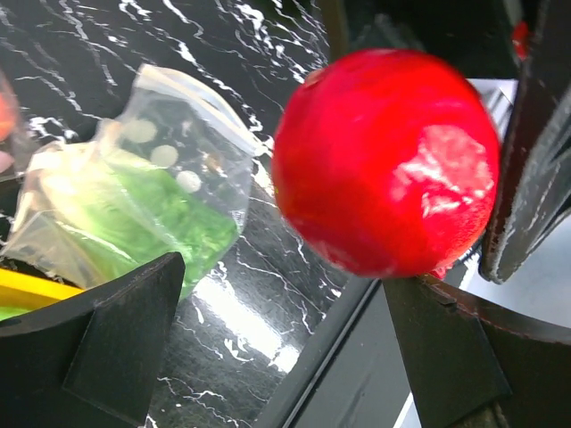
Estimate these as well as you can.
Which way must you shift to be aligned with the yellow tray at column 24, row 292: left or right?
left
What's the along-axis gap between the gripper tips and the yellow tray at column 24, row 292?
0.051 metres
